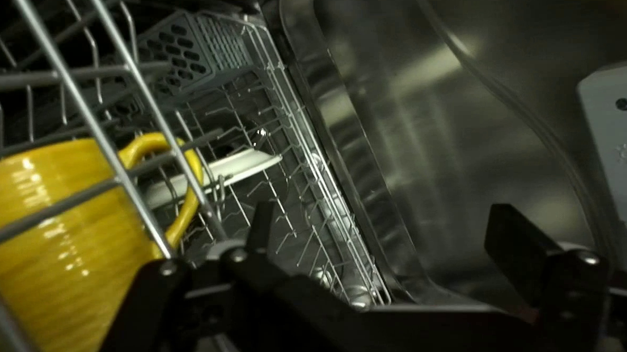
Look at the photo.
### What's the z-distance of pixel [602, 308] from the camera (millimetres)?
88 mm

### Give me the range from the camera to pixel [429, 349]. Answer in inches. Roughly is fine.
3 in

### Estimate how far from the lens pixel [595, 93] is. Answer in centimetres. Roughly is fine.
24 cm

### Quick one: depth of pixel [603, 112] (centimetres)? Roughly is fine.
24 cm

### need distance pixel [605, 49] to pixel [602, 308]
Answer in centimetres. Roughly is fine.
22 cm

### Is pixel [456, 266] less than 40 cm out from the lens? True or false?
False

